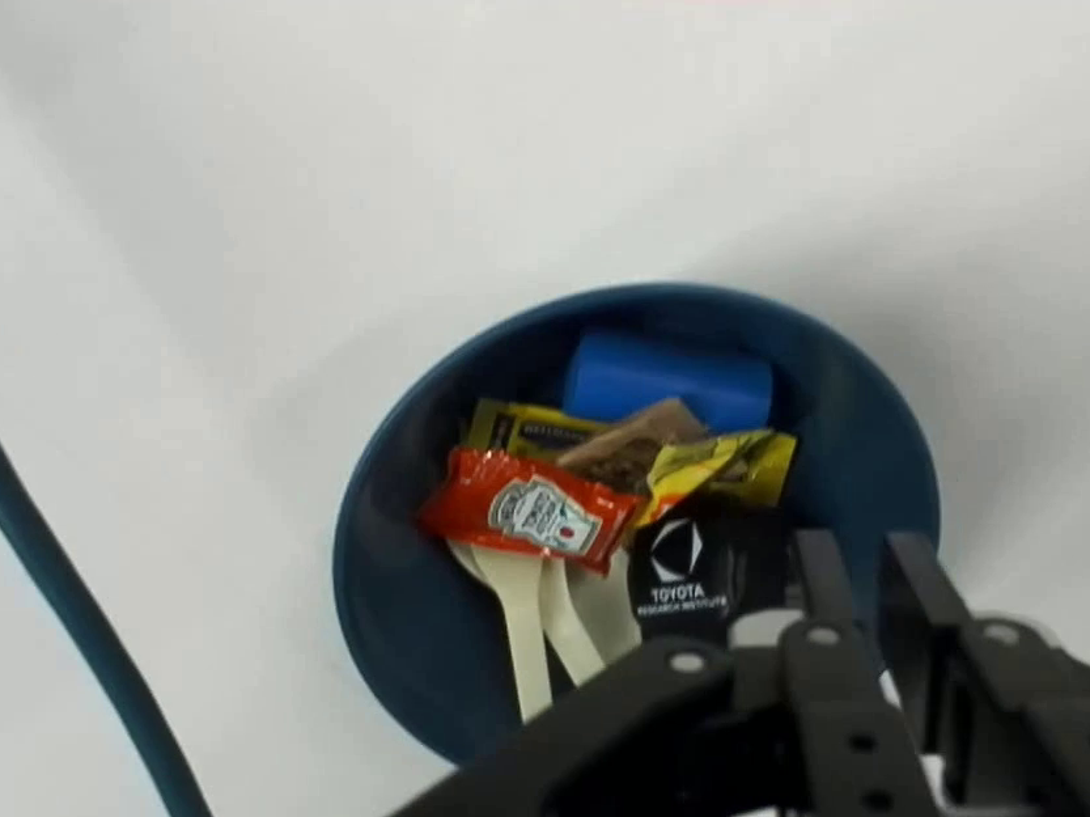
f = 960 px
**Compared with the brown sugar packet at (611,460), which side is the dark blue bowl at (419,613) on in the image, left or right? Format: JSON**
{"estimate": "left"}

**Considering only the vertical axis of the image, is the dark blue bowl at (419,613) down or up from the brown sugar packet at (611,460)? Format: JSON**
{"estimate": "down"}

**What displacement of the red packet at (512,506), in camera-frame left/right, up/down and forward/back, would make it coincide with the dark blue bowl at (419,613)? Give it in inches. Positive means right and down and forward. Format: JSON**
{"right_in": -1.2, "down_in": 1.3, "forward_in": 0.3}

